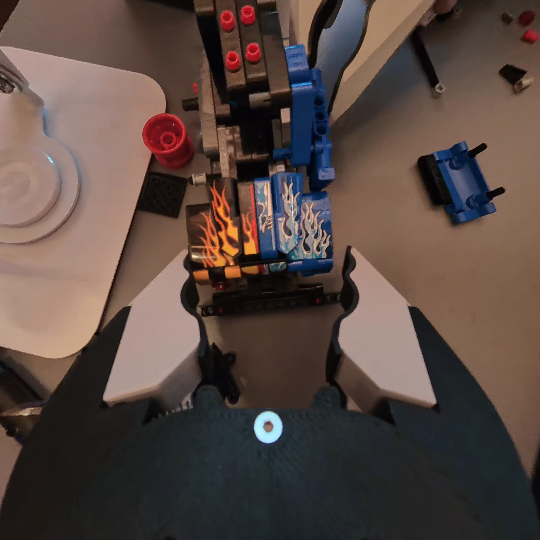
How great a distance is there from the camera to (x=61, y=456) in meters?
0.048

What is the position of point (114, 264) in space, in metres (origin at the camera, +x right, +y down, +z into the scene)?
(-0.115, -0.004, 0.167)

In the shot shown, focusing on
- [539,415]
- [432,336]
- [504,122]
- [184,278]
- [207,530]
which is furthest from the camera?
[504,122]

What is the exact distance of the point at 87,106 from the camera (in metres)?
0.181

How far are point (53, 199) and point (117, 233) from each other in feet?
0.165

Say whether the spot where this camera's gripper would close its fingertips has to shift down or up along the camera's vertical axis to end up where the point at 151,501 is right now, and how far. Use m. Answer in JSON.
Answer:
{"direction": "down", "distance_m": 0.056}

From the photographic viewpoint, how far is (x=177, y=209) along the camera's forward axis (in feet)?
0.563

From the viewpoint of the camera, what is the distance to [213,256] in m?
0.112

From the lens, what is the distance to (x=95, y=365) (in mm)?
66

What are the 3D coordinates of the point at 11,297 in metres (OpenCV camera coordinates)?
(-0.187, 0.020, 0.164)

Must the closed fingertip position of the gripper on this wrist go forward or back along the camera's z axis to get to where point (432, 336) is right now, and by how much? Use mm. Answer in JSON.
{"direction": "back", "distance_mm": 77}

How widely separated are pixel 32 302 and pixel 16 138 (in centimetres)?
12.7

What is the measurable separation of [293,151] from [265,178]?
0.056 ft

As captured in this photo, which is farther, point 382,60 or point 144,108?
point 144,108

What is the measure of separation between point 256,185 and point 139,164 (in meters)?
0.124

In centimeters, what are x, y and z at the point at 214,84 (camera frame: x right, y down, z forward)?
(-2.6, -8.6, 10.5)

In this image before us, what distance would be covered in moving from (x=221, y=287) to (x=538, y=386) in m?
0.225

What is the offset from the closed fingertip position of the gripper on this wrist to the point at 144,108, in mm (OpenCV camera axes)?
(-99, -112, 28)

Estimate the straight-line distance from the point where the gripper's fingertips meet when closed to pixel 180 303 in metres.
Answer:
0.078

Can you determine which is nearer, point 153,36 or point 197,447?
point 197,447

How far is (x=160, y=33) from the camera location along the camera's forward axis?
191 millimetres

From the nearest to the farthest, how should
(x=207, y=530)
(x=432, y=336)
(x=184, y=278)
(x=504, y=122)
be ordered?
1. (x=207, y=530)
2. (x=432, y=336)
3. (x=184, y=278)
4. (x=504, y=122)

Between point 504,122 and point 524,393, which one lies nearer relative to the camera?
point 524,393

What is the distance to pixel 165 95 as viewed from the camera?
0.605ft

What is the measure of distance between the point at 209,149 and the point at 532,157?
0.241 metres

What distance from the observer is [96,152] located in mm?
176

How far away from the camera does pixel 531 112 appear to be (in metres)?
0.178
